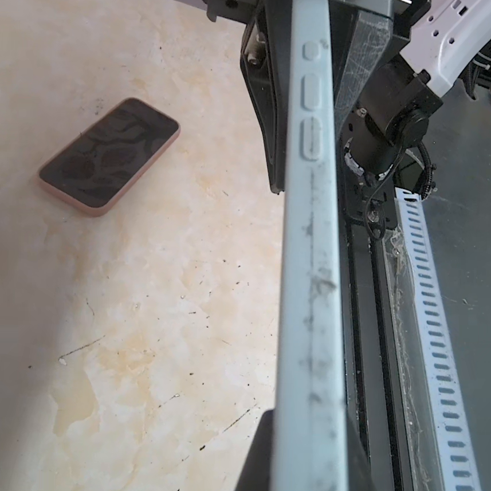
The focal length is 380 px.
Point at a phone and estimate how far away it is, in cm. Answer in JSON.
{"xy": [104, 160], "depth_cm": 40.0}
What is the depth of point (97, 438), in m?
0.280
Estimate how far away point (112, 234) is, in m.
0.368
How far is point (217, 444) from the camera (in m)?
0.301
